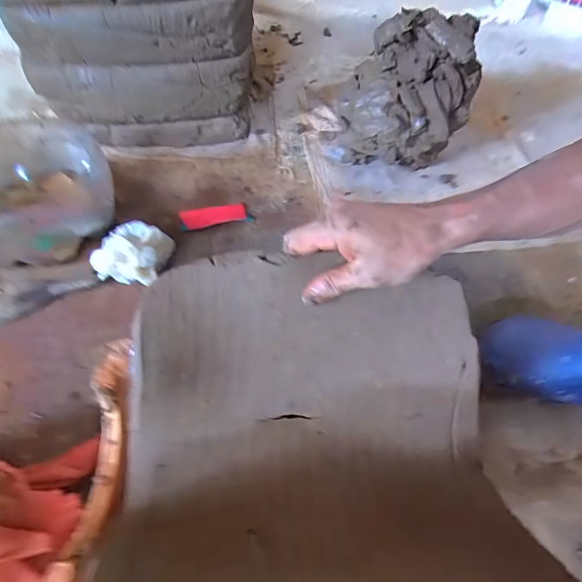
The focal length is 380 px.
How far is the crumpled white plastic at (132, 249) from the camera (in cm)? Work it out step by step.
Edge pixels: (90, 253), (173, 253)
Physical size: about 12.3 cm
Size in pixels = 173 - 90 = 83 px
Distance = focal length * physical size / size in pixels = 380 * 12.3 / 83 = 56.3 cm
